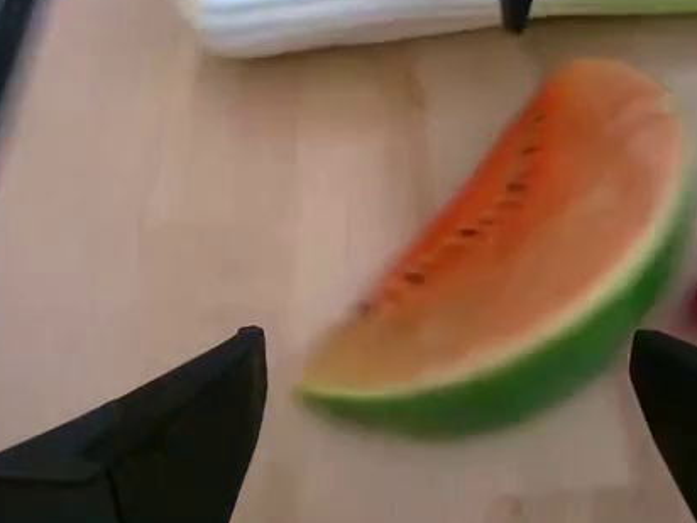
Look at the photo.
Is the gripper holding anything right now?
Nothing, it looks open and empty

If I drew a straight line from the slice at <521, 269> to pixel <141, 234>, how long would it be (m)?
0.116 m

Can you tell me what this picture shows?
A slice of watermelon, possibly a toy, lies on a light wooden surface near the dark fingers of a gripper, with a pale object partly visible at the top.

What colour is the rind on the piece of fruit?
The rind is green.

